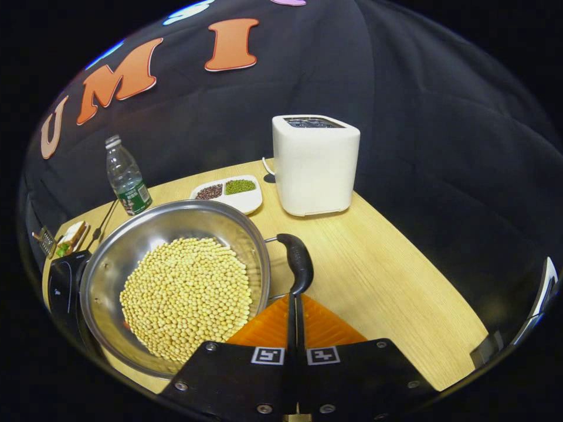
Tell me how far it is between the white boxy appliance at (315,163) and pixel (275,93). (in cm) 42.5 cm.
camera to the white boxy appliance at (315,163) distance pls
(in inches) 9.2 in.
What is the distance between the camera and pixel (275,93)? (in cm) 47.6 cm.
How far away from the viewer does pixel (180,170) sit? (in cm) 52.8 cm.
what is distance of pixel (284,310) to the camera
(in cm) 11.0 cm.
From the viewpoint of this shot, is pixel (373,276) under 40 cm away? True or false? True.
